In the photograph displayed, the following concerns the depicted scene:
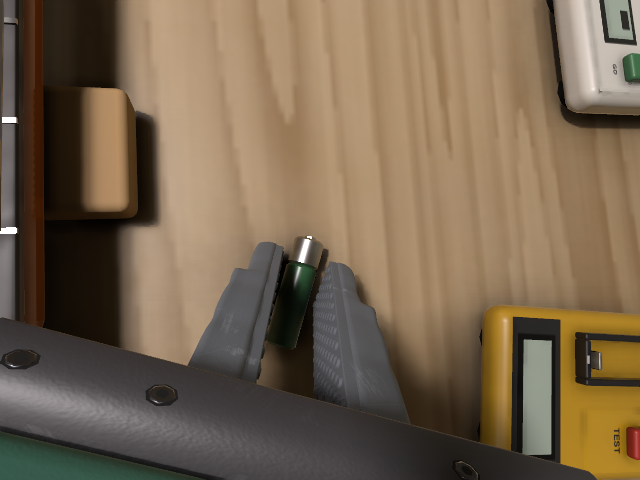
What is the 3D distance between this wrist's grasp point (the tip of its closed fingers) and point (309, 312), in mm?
20

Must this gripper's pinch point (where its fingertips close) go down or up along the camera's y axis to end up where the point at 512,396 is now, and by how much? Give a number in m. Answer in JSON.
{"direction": "down", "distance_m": 0.053}

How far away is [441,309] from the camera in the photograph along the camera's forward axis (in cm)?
21.1

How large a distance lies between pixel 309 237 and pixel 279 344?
0.048 m

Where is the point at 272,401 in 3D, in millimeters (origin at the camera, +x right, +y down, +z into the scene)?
(-8, 27, 70)

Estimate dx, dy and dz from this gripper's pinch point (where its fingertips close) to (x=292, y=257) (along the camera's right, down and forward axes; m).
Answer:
(-0.003, -0.009, 0.000)

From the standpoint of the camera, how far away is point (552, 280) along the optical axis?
0.229 metres

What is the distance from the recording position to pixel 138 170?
18.3cm

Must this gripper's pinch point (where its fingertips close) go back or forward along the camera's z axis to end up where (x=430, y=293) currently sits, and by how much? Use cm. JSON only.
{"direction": "forward", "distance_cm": 2.6}

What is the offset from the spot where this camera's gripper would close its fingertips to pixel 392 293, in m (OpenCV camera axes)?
(0.045, 0.010, 0.021)

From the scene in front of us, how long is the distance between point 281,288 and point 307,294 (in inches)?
0.46

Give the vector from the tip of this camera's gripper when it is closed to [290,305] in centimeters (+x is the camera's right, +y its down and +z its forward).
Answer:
(-0.3, 1.1, -0.5)

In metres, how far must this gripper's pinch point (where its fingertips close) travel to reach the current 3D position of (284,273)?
0.007

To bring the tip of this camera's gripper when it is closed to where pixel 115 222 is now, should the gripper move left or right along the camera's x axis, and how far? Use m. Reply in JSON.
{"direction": "left", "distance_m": 0.078}

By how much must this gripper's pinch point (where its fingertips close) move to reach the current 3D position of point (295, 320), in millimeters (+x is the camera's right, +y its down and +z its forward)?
(-1, 18, -5)

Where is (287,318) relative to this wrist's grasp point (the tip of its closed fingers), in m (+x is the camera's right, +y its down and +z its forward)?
(-0.005, 0.017, -0.006)

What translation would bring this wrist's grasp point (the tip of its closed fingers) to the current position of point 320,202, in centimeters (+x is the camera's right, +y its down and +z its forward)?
(0.9, -3.5, 1.7)

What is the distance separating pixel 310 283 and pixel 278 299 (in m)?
0.016

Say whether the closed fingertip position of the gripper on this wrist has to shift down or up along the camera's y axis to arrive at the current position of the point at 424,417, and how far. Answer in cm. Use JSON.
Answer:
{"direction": "down", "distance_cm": 6.9}

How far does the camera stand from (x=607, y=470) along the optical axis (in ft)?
0.640
